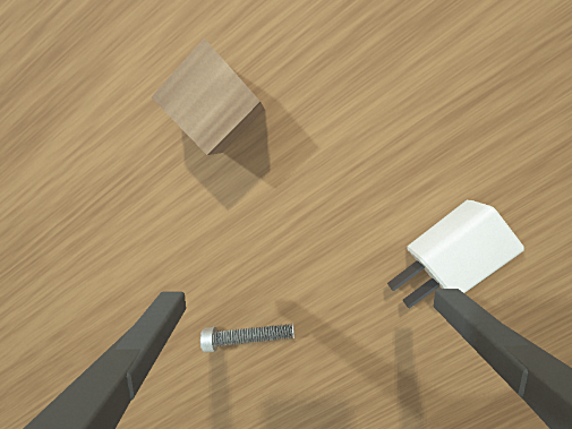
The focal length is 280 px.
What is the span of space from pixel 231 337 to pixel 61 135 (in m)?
0.13

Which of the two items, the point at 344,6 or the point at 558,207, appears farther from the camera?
the point at 558,207

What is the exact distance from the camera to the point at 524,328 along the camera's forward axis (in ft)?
0.52

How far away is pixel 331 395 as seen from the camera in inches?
6.65

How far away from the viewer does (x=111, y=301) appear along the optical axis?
0.15m

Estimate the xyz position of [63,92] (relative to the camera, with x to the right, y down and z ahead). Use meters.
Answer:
(-0.102, -0.056, 0.127)

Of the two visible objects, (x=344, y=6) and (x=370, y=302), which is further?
(x=370, y=302)

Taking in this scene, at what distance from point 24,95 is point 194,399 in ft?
0.60

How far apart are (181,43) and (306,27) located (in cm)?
5.5

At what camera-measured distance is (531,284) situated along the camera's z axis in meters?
0.15

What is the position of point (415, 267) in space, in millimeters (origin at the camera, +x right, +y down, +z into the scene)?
(62, 26, 138)

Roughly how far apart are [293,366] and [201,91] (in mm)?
151

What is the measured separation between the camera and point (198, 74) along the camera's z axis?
0.10 meters

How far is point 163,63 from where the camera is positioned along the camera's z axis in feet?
0.41

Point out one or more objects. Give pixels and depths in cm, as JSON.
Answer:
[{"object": "cube", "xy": [208, 100], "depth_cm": 10.2}, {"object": "bolt", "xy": [242, 335], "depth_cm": 14.9}, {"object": "plug", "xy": [460, 250], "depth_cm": 12.6}]

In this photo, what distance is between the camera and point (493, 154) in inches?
5.32

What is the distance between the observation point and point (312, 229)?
143 millimetres
